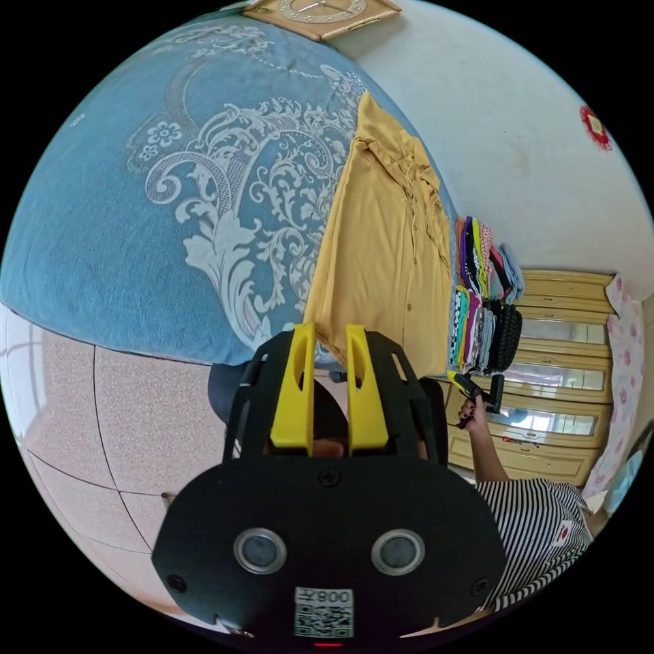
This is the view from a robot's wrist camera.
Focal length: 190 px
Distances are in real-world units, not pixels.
The distance separating point (293, 227) and point (245, 188) is roughly 6.6 centimetres.
In the depth comparison of point (381, 244) and point (351, 252), the closer one is point (351, 252).
Depth-wise, of point (308, 244) and point (197, 204), the nearer is point (197, 204).
The z-distance from the camera to point (191, 285) is 12.4 centimetres.
